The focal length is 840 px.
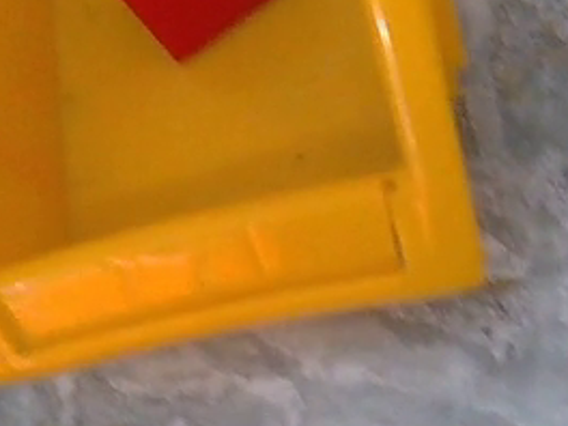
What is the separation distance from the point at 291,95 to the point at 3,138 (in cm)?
7.3

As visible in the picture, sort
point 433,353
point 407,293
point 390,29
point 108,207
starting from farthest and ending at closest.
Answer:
point 108,207, point 433,353, point 407,293, point 390,29

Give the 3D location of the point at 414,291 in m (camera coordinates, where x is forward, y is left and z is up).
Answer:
(0.168, -0.026, -0.016)

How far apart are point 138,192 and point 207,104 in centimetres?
3.0

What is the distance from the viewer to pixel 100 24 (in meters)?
0.25

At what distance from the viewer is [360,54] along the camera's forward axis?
0.22 metres

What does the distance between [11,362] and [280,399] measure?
0.206ft

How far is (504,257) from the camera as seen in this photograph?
195mm

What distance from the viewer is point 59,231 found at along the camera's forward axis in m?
0.23

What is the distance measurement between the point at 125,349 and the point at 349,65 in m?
0.09

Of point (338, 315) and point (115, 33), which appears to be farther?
point (115, 33)

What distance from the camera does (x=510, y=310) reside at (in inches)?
7.48

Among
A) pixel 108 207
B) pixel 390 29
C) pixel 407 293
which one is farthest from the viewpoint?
pixel 108 207

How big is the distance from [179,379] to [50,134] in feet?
0.25

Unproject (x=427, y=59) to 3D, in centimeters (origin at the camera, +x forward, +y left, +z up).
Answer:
(14.6, -2.4, 2.6)

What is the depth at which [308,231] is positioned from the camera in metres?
0.17

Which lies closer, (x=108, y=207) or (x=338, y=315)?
(x=338, y=315)

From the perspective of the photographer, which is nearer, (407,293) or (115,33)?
(407,293)

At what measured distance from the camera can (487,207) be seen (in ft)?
0.66

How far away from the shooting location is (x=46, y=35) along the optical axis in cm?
25.1

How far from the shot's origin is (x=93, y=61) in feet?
0.81

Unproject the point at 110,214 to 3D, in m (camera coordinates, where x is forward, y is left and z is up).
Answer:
(0.231, 0.046, -0.001)

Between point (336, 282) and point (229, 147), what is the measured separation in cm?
6.8
